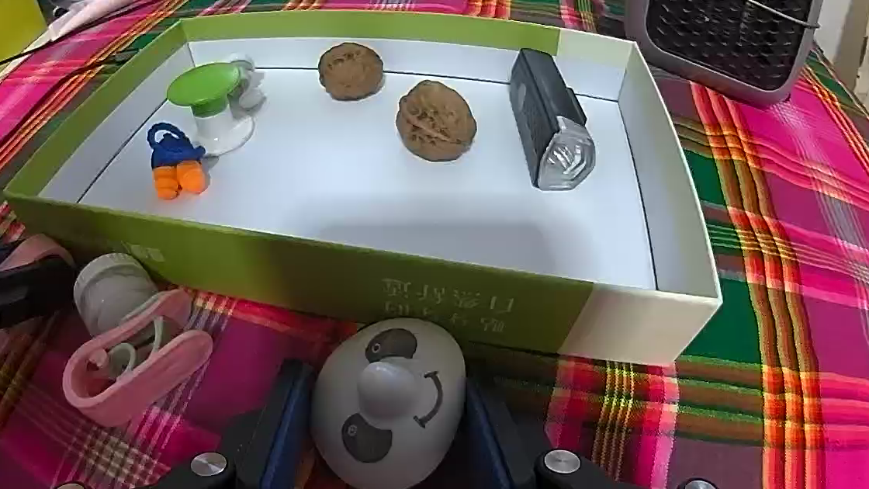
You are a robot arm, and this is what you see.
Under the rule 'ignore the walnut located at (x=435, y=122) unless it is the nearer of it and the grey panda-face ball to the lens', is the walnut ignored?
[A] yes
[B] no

[A]

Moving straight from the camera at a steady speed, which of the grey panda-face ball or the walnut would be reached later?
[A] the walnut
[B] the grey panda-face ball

[A]

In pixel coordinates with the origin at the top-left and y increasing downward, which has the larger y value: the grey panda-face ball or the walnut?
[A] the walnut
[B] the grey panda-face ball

[B]

